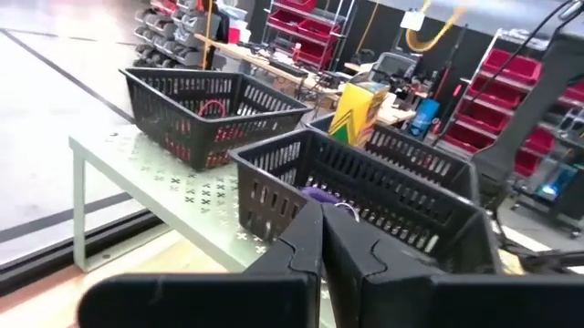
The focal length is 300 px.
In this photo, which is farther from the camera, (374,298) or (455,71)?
(455,71)

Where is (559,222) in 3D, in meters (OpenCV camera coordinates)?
(2.852, 0.603, 3.140)

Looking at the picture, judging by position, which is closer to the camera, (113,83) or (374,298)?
(374,298)

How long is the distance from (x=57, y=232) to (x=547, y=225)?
411.4 cm

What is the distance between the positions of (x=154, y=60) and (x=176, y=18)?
526 mm

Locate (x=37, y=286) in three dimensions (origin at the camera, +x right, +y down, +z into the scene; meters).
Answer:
(-0.242, 0.113, 0.276)

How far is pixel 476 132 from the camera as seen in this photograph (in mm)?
3674

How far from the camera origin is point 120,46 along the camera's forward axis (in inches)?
165.68

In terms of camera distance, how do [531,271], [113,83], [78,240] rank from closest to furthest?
[78,240] → [531,271] → [113,83]

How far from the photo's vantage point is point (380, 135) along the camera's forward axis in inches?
13.45

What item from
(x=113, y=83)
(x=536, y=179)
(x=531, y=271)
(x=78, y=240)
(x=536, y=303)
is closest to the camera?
(x=536, y=303)

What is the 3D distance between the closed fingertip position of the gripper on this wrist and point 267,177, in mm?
61

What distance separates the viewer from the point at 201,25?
8.231 ft

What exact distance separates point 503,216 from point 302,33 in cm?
365.4

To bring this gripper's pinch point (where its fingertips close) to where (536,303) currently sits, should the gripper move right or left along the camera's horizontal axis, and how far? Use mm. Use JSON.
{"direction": "right", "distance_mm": 19}

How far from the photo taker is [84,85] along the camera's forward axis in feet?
9.193

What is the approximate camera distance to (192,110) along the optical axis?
1.064 ft

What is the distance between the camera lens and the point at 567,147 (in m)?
3.135

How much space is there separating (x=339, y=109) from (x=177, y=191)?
156 mm

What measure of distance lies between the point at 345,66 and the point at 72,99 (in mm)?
3420

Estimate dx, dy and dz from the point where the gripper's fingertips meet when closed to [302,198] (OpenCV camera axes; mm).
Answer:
(-6, -2, 48)

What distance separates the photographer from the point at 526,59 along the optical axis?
342.1cm

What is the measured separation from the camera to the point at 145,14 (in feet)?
9.587

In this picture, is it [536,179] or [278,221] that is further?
[536,179]

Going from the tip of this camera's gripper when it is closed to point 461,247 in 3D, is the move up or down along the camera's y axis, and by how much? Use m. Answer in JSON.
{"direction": "down", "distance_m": 0.038}

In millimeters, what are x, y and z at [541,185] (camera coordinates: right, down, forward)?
(2779, 210, 3284)

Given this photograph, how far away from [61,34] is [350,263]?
16.435 feet
